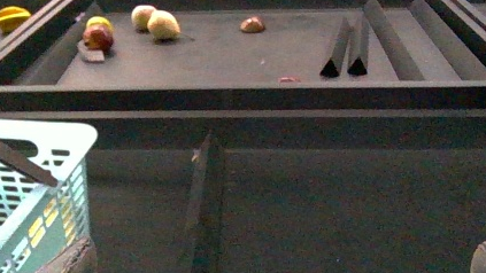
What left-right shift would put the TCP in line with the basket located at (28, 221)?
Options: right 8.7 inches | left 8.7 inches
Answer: left 8.7 inches
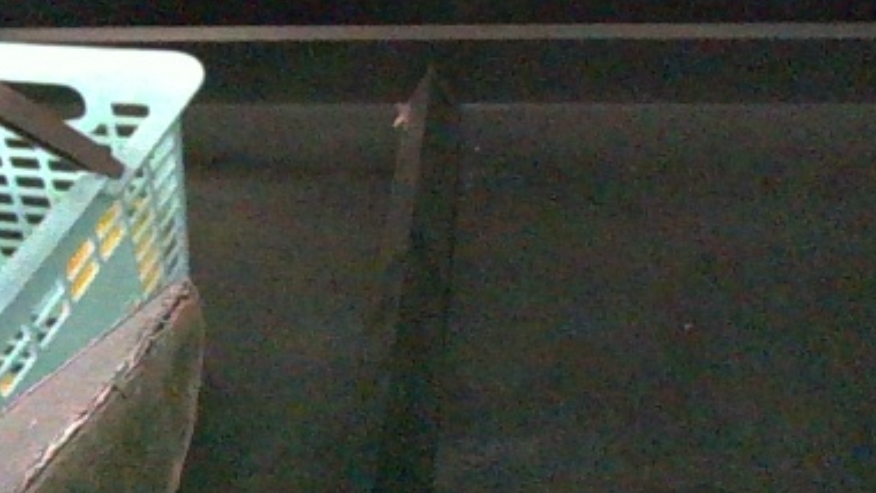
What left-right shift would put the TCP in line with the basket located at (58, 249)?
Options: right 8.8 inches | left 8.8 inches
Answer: left 8.8 inches
